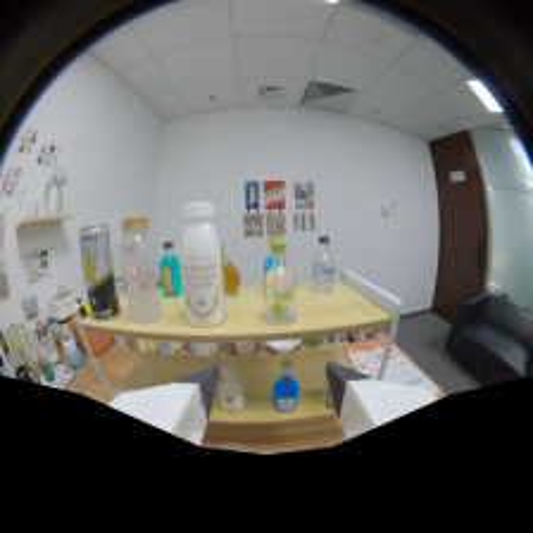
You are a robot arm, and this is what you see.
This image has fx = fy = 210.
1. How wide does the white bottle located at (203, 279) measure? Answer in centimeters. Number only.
4.5
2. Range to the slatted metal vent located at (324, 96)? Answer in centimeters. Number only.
147.8
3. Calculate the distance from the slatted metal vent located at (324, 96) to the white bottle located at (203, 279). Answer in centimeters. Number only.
224.8
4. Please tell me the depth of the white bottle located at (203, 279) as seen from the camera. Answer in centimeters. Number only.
23.0
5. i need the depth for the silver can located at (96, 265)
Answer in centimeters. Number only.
22.2
